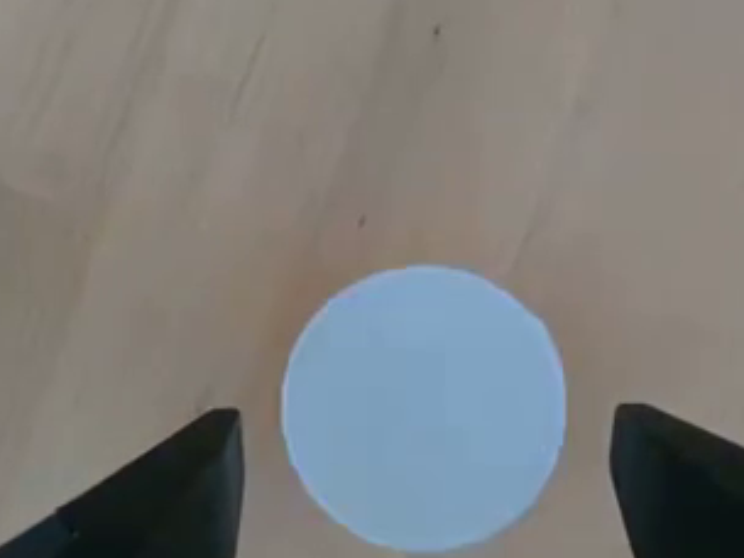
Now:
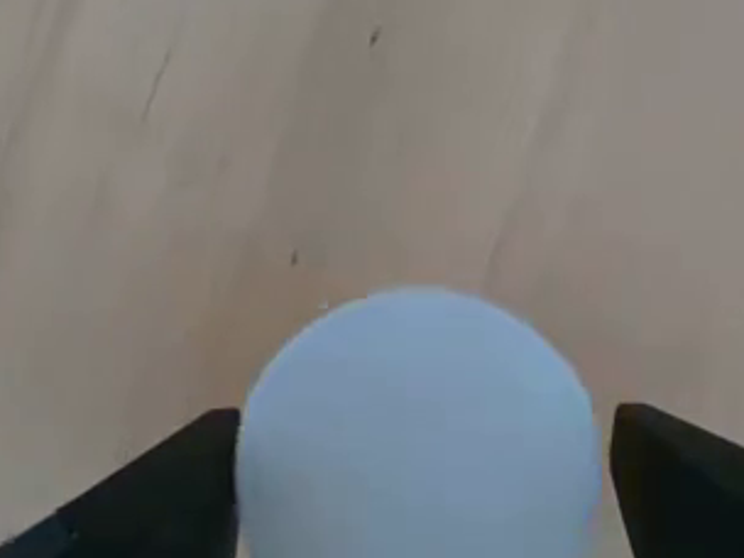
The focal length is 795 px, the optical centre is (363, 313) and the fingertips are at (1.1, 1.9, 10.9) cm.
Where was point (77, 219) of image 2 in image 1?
[177, 193]
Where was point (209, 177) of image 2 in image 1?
[287, 161]
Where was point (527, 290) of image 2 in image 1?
[551, 263]
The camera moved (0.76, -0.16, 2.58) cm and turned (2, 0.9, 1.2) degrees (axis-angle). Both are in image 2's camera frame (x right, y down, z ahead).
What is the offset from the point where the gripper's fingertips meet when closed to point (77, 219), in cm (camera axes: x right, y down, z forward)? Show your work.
Match in image 1: (177, 193)
Lens distortion: small
Without the rotation = (177, 193) rotated by (-2, -0.9, -1.2) degrees = (162, 225)
Shift in x = 162 - 77 = 85 px
Pixels from centre = 162 - 363 = -201 px
Depth = (focal length · move right - pixels from centre · move ahead) / shift = (795 · 0.76 - (-201) · 2.58) / 85 = (604.2 - (-518.58)) / 85 = 1122.78 / 85 = 13.2 cm
Right of the camera = (x - centre x) · depth / focal length = (77 - 363) · 13.2 / 795 = -4.7 cm
Down from the camera = (y - centre y) · depth / focal length = (219 - 313) · 13.2 / 795 = -1.6 cm
From the fingertips = (right, down, depth) - fingertips = (-4.7, -1.6, 13.2) - (1.1, 1.9, 10.9) = (-5.8, -3.5, 2.3) cm
Between the fingers? no
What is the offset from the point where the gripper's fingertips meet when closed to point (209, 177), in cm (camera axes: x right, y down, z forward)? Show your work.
Match in image 1: (287, 161)
Lens distortion: small
Without the rotation = (287, 161) rotated by (-2, -0.9, -1.2) degrees = (272, 191)
Shift in x = 272 - 209 = 63 px
Pixels from centre = 272 - 363 = -91 px
Depth = (focal length · move right - pixels from centre · move ahead) / shift = (795 · 0.76 - (-91) · 2.58) / 63 = (604.2 - (-234.78)) / 63 = 838.98 / 63 = 13.3 cm
Right of the camera = (x - centre x) · depth / focal length = (209 - 363) · 13.3 / 795 = -2.6 cm
Down from the camera = (y - centre y) · depth / focal length = (177 - 313) · 13.3 / 795 = -2.3 cm
From the fingertips = (right, down, depth) - fingertips = (-2.6, -2.3, 13.3) - (1.1, 1.9, 10.9) = (-3.7, -4.2, 2.4) cm
Between the fingers? no
